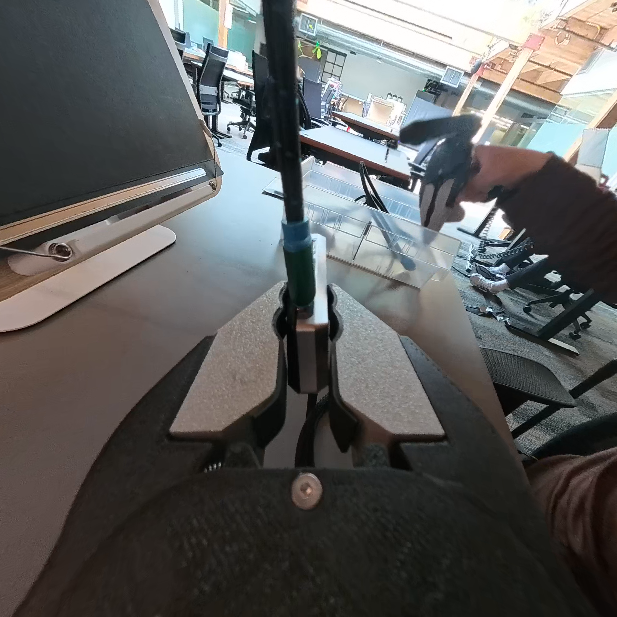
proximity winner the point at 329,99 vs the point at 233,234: The point at 233,234
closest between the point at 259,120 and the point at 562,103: The point at 259,120
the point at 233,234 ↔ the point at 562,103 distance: 24.2 ft
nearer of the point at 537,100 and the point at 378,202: The point at 378,202
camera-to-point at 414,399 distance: 0.2 ft
